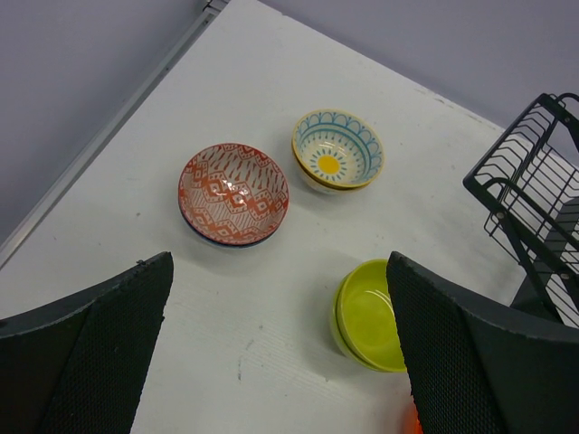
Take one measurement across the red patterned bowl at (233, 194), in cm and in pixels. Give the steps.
Actual size: about 11.7 cm
Edges: (178, 194), (288, 194)
Size in pixels = 288 - 178 = 110 px
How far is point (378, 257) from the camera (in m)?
0.479
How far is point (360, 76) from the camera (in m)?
0.632
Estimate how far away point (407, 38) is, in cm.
63.1
